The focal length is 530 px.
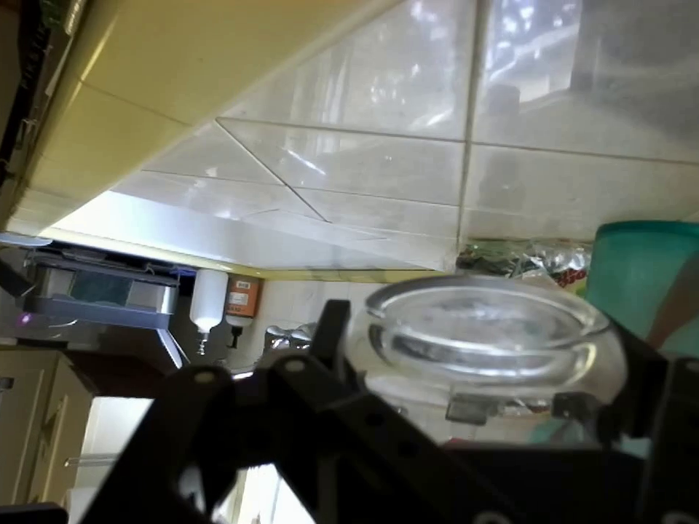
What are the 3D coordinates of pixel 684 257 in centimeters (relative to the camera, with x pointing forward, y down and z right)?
(27.7, -0.2, 17.5)

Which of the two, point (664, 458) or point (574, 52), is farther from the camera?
point (574, 52)

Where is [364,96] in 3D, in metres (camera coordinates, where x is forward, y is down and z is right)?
(0.188, -0.058, 0.005)

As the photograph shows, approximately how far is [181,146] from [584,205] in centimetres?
21.5

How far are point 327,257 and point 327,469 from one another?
0.917 metres

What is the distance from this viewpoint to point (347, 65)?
0.169 meters

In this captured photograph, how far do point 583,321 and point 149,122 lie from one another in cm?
19.6

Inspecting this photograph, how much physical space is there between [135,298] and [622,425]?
1281mm

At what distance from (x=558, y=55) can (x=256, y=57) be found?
8.7 cm

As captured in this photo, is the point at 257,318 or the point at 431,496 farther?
the point at 257,318

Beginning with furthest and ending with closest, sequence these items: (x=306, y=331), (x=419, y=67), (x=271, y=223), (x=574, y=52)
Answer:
(x=306, y=331), (x=271, y=223), (x=419, y=67), (x=574, y=52)

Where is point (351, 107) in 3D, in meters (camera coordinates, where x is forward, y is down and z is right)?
(0.200, -0.058, 0.001)

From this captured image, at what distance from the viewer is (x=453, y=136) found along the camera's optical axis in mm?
211

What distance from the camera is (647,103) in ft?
0.525

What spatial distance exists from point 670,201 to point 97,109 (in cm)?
26.1

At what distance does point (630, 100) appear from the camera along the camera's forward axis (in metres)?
0.159

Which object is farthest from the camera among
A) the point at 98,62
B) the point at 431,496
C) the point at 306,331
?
the point at 306,331

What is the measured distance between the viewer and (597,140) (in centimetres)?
19.1

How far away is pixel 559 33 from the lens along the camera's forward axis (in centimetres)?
13.3

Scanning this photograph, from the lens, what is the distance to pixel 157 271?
1.303 meters

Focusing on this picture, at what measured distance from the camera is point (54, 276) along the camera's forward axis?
45.95 inches

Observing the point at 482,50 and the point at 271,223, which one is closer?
the point at 482,50

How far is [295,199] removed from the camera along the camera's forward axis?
0.381 m
